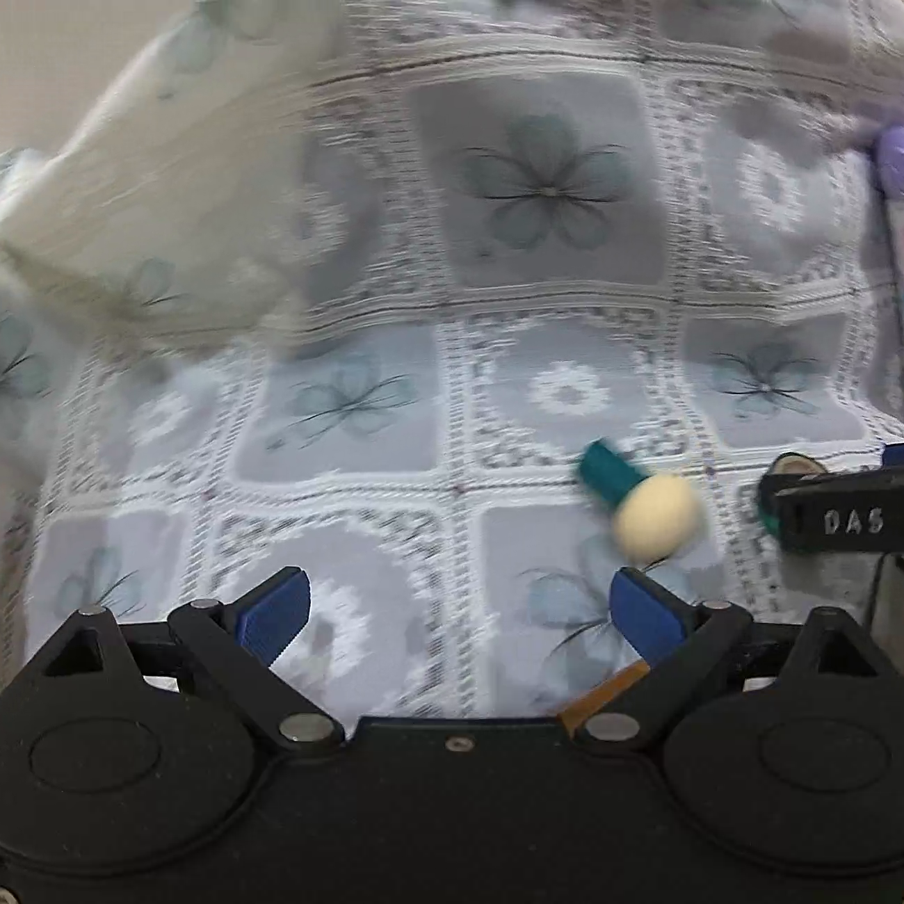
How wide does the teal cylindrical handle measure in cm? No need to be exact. ~2 centimetres
